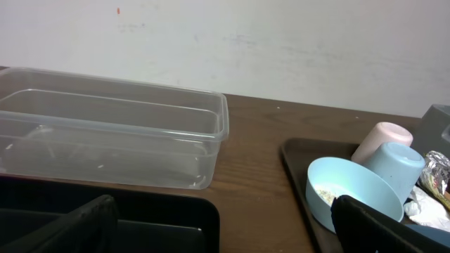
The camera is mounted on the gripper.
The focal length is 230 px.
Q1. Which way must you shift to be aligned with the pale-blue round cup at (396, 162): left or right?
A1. Right, that's it.

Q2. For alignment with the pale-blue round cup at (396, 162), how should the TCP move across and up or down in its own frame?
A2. In the gripper's frame, pointing the fingers straight at the pale-blue round cup at (396, 162) calls for a shift of 22.9 cm to the right and 10.5 cm down.

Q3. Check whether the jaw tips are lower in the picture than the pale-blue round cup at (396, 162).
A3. Yes.

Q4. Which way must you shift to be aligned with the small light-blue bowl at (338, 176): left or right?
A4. Right, that's it.

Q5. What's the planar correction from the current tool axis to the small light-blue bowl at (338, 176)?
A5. You'd move 17.2 cm to the right and 15.0 cm down.

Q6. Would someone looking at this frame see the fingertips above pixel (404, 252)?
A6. Yes.

